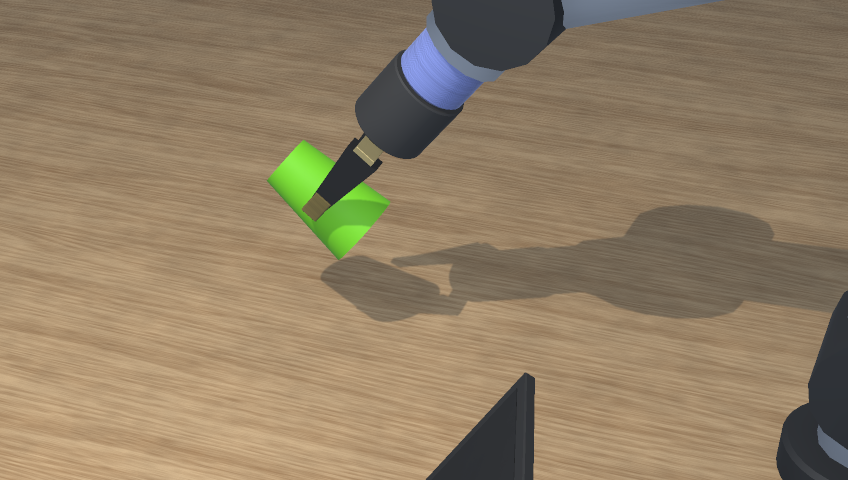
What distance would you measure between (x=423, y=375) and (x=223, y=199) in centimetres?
40.1

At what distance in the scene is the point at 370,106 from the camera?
1020mm

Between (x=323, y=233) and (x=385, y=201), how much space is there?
6.3cm

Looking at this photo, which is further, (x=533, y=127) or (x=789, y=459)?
(x=533, y=127)

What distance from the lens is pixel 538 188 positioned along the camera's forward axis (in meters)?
1.437

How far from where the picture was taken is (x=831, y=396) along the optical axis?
92.0 centimetres

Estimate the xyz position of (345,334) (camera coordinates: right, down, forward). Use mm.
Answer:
(-75, 90, 1166)

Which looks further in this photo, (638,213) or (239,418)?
(638,213)

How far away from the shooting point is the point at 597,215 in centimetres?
138.3

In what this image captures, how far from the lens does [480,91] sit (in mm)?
1684

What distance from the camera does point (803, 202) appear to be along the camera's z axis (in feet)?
4.665

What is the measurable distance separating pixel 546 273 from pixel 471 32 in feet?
1.328

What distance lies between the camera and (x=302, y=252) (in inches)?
51.07

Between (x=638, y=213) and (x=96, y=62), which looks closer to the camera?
(x=638, y=213)

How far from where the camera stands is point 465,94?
3.269 ft

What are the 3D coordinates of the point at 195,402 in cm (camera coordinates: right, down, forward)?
(-20.0, 14.2, 107.0)

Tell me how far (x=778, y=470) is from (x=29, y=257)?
30.38 inches
